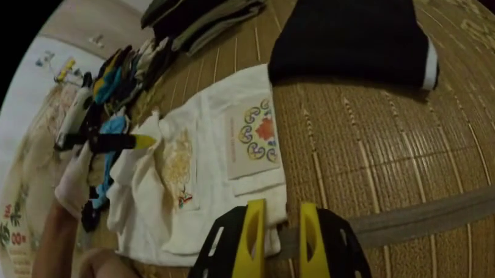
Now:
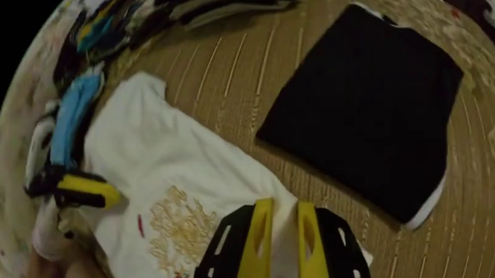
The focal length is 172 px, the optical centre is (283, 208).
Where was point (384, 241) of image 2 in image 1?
[418, 114]
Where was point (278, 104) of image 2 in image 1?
[276, 51]
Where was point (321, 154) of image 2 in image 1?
[322, 63]
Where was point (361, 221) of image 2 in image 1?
[384, 101]
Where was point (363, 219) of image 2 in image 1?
[385, 99]
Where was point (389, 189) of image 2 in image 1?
[391, 65]
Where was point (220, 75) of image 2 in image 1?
[227, 63]
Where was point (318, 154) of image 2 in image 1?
[319, 65]
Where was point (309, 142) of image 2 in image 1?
[308, 60]
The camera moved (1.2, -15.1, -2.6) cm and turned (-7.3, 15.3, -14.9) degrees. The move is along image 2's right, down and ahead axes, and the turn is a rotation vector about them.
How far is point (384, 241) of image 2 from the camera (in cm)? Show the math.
Same point in image 1: (418, 114)
Lens distortion: too large to triangulate
Estimated depth ≈ 22.2 cm
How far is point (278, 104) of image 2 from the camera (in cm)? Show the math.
Same point in image 1: (276, 51)
Lens distortion: too large to triangulate
Estimated depth ≈ 20.9 cm
